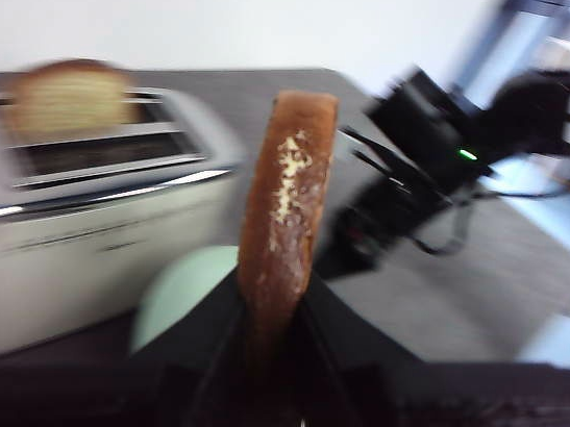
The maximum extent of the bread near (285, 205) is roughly 6.1cm.
